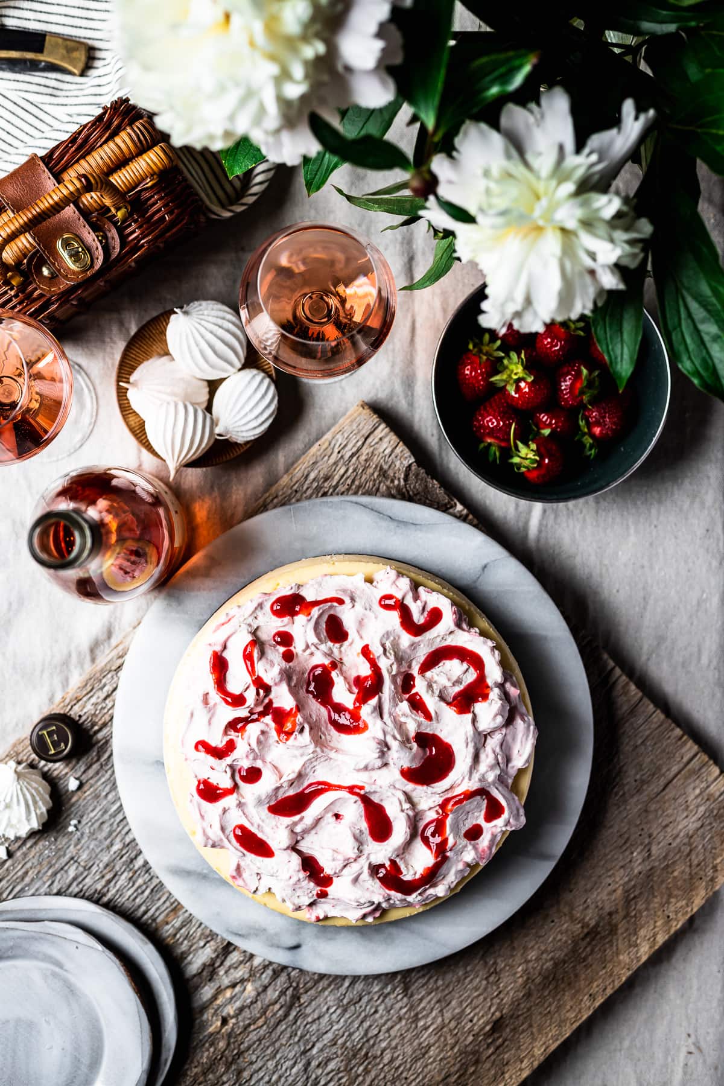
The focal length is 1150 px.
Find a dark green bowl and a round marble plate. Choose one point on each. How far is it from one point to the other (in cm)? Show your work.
Dark green bowl: at (590, 469), depth ≈ 73.1 cm
Round marble plate: at (475, 582), depth ≈ 74.6 cm
Difference across the image ≈ 10.2 cm
Depth difference = 74.6 - 73.1 = 1.5 cm
Straight-line distance = sqrt(difference across the image^2 + depth difference^2) = sqrt(10.2^2 + 1.5^2) = 10.3 cm
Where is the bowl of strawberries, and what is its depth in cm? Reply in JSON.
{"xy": [545, 406], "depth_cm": 72.0}
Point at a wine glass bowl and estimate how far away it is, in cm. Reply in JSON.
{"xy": [317, 301], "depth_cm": 70.1}
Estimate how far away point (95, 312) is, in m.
0.767
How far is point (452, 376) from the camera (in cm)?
73.0
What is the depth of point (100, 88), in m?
0.736
